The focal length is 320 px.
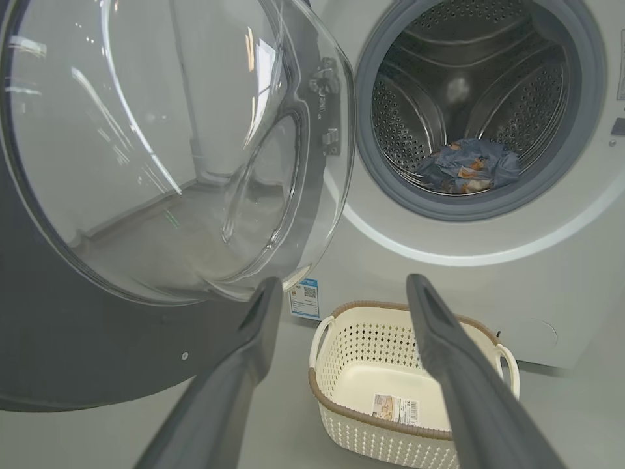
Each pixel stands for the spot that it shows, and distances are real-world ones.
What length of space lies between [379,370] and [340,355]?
8.5cm

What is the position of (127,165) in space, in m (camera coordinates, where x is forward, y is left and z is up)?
(0.203, 0.112, 0.041)

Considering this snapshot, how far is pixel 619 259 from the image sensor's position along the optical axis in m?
0.420

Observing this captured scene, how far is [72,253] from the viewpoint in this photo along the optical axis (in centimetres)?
20.1

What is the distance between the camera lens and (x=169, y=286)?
0.849 feet

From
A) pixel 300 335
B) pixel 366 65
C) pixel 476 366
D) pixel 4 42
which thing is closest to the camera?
pixel 476 366

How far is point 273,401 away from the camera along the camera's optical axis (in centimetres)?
55.2

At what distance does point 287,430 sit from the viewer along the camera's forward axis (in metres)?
0.504

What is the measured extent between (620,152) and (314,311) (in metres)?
0.570

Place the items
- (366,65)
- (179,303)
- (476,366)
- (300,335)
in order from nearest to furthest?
(476,366) < (179,303) < (366,65) < (300,335)

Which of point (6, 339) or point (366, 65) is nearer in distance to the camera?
point (6, 339)

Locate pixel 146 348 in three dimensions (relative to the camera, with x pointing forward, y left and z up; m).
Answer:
(0.258, 0.132, -0.092)

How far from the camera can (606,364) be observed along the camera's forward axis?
577 mm

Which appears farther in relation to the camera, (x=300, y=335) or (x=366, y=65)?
(x=300, y=335)

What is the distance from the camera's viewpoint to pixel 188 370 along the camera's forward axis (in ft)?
0.972

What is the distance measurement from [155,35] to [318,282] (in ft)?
1.623

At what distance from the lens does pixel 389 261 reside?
1.808ft

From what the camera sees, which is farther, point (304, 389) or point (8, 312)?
point (304, 389)

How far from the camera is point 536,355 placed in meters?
0.546

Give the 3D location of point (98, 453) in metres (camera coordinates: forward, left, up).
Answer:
(0.484, 0.332, -0.338)

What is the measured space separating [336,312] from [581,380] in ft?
1.653

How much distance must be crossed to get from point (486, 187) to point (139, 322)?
1.773 feet
